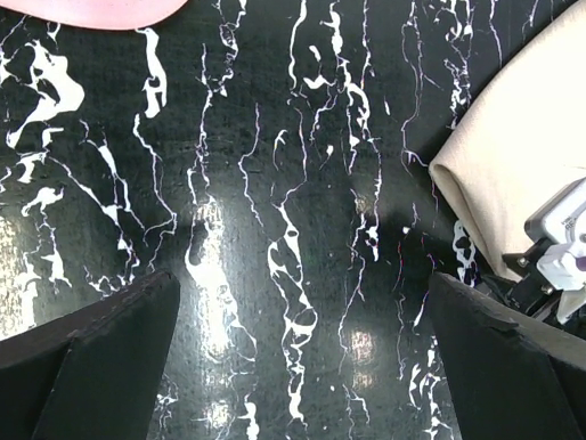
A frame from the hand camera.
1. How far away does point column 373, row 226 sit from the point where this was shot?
336 millimetres
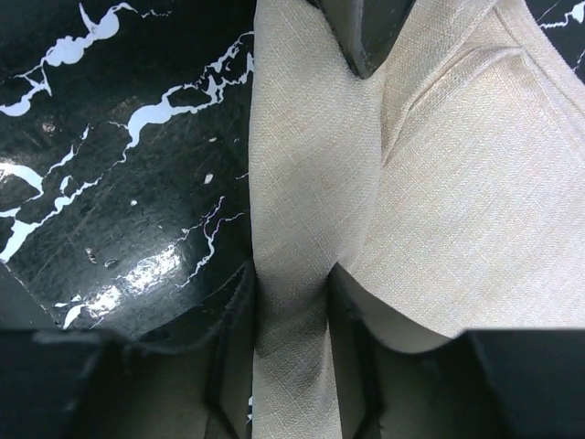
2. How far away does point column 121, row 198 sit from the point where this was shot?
137 millimetres
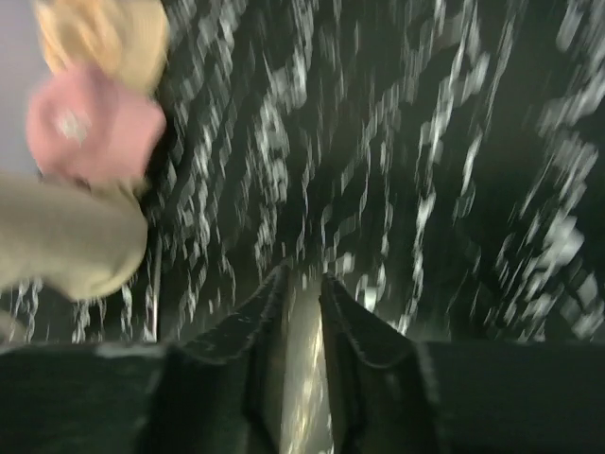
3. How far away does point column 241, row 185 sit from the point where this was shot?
491 millimetres
